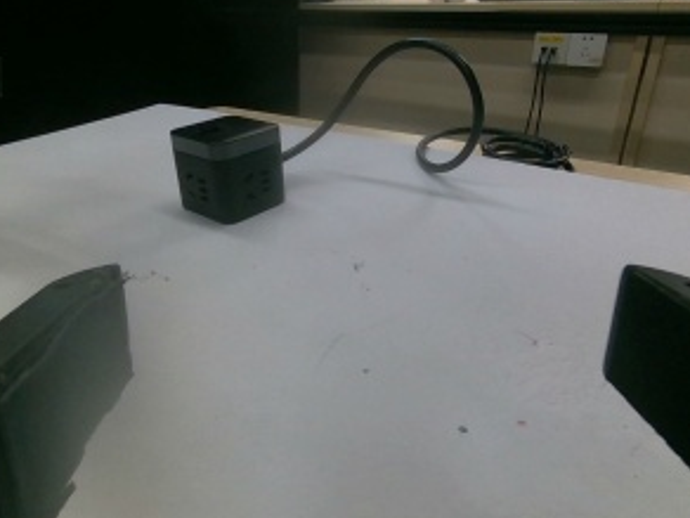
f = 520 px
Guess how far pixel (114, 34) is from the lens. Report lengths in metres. The camera is 1.082 metres from pixel (114, 34).
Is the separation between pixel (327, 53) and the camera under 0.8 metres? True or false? False
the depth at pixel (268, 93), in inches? Somewhere near 64.4 inches.
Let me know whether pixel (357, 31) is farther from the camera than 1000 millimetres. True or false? True
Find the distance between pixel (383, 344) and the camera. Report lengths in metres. 0.231 metres from the camera.
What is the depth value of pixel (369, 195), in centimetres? I'd estimate 38.5 centimetres.
